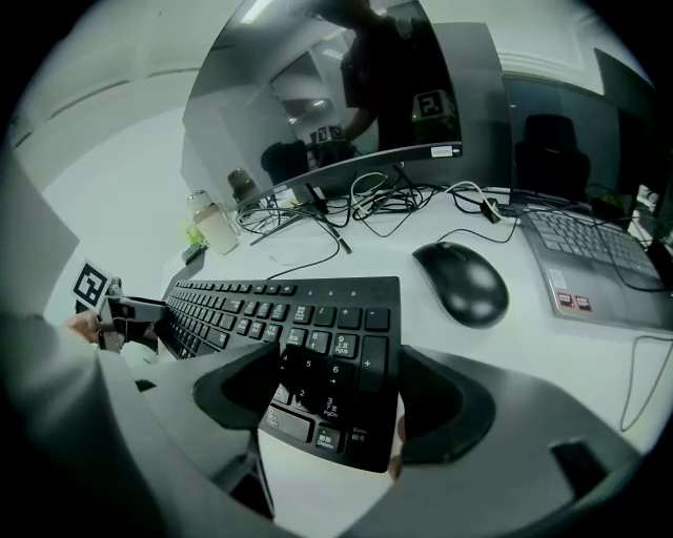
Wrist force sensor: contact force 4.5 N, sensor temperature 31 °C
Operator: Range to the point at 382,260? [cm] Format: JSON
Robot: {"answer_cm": 19.9}
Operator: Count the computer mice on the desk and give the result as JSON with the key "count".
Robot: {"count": 1}
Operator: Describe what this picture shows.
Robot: A gripper reaches over a black keyboard on a white desk, with a mouse, a monitor, a laptop and a tangle of cables around it.
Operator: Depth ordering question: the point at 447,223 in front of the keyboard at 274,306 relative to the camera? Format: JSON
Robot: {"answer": false}
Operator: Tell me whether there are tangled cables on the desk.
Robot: Yes, there are tangled cables on the desk.
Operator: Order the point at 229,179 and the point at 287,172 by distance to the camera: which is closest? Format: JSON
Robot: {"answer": "point at 287,172"}
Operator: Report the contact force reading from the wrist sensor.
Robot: 4.5 N
